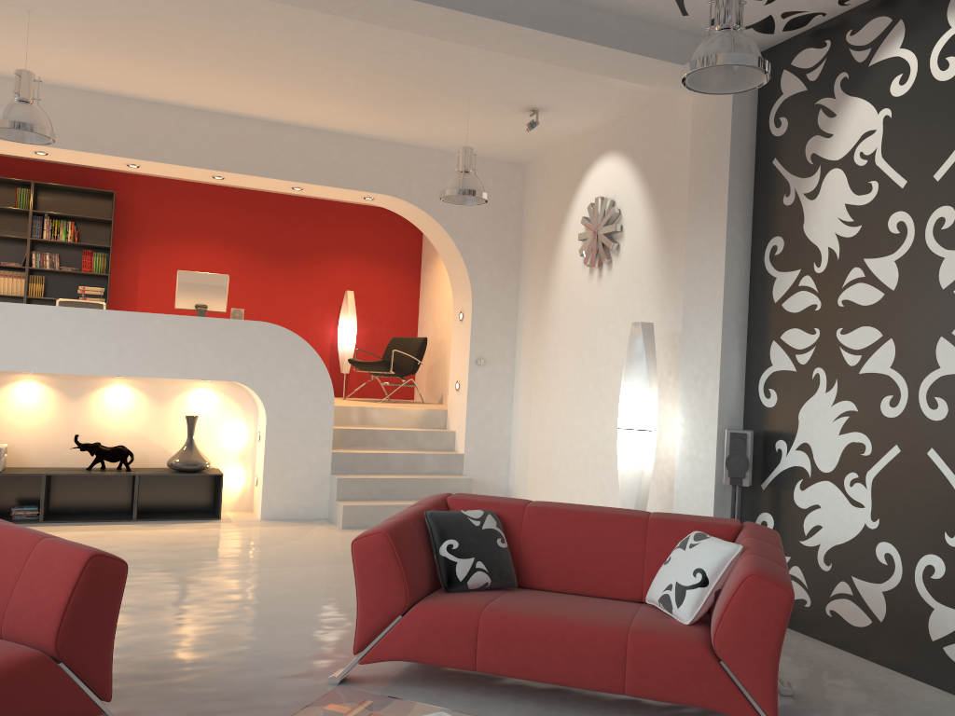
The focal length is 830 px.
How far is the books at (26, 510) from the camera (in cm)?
670.9
